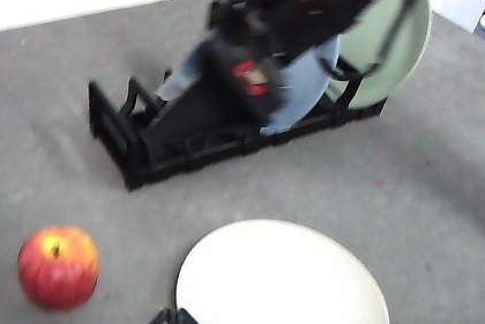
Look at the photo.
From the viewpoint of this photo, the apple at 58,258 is 456 millimetres away.
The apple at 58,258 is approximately 69 millimetres in width.
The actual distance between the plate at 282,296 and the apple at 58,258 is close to 221 millimetres.
